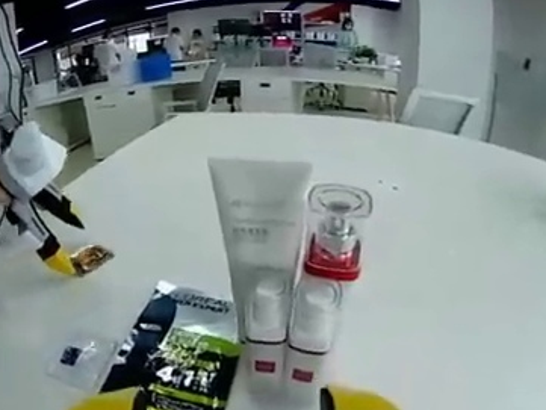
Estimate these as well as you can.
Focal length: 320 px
[request] please estimate depth for the gold sachet located at column 91, row 256
Give it in centimetres. No need to be exact. Just the number.
[reply] 39
[request] I'm wondering how far the gold sachet located at column 91, row 256 is from the tall white tube located at column 259, row 267. Give it in centimetres. No need to be exact. Just the number.
[reply] 31
[request] Which of these is closer to the viewer: the red collar located at column 333, row 260 or the spot at pixel column 17, row 270?
[reply] red collar located at column 333, row 260
[request] Next, the distance between the spot at pixel column 17, row 270 and the spot at pixel column 316, row 233. Give it in centimetres. No need to be exact. Just the number.
[reply] 46
[request] Estimate how far from the lens the tall white tube located at column 259, row 267 is. Give it in centimetres. No need to be exact. Just the number.
[reply] 20
